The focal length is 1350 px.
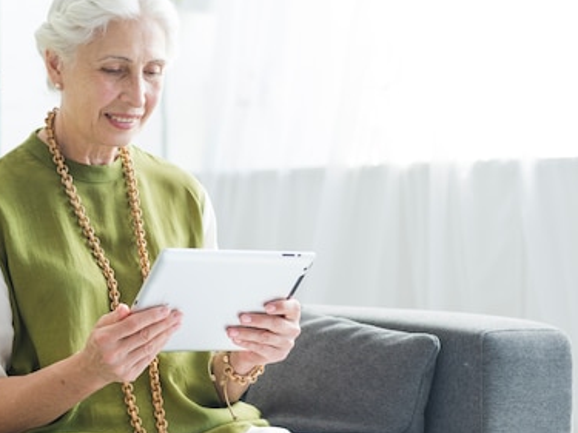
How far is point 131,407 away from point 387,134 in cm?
213

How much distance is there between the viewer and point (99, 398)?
6.55ft

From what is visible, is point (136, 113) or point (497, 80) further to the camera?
point (497, 80)

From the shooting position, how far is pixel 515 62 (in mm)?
3690

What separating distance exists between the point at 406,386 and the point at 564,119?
1435 mm

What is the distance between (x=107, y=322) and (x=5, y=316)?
23 centimetres

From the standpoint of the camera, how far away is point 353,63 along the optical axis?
4.10 meters

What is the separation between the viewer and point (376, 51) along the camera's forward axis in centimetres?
405

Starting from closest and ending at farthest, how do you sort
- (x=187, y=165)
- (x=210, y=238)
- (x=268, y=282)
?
(x=268, y=282)
(x=210, y=238)
(x=187, y=165)

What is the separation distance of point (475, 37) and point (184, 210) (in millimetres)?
1744

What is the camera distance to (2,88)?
4.58 metres

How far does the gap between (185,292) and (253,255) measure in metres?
0.10

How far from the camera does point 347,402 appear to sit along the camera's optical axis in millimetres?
2413

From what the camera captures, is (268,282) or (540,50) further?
(540,50)

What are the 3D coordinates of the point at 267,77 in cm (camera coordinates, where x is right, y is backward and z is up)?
(-7, -446, 46)

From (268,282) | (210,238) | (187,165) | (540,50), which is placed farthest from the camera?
(187,165)

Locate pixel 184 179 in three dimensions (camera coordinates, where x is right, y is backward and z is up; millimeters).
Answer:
(-178, -2296, 63)

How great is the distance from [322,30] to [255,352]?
7.83ft

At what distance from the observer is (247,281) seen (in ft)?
6.16

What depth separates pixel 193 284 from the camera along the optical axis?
1.81 metres

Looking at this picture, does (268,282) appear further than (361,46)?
No

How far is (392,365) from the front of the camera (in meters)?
2.36

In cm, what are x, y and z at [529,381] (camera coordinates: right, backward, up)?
(42, -236, -29)
